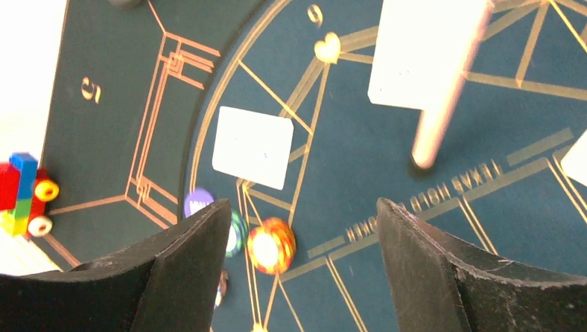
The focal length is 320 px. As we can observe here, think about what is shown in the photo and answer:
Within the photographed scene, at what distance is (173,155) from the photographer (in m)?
0.388

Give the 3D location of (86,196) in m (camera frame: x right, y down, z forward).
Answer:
(-0.304, 0.046, 0.482)

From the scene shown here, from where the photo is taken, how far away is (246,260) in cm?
34.2

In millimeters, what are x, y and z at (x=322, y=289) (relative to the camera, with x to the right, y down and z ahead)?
(27, 116, 302)

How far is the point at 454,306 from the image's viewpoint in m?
0.072

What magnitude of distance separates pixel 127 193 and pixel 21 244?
318mm

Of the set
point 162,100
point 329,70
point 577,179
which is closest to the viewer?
point 577,179

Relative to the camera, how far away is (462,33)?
0.139m

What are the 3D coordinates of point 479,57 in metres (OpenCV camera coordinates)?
(0.135, -0.079, 0.230)

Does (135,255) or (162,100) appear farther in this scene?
(162,100)

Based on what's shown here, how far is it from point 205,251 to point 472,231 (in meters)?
0.209

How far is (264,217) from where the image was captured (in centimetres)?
32.8

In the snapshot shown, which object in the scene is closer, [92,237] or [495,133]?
[495,133]

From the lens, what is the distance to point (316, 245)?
30.2cm

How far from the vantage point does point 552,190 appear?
21.3cm

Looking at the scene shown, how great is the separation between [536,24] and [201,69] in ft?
1.001

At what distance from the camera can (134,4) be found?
399 mm

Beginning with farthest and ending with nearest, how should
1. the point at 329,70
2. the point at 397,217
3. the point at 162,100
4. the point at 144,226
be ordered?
the point at 144,226 → the point at 162,100 → the point at 329,70 → the point at 397,217

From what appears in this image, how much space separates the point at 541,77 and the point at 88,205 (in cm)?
55.5

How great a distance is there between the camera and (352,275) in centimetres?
28.6

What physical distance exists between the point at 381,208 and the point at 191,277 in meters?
0.083

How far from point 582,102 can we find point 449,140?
0.083 m

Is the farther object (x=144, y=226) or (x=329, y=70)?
(x=144, y=226)
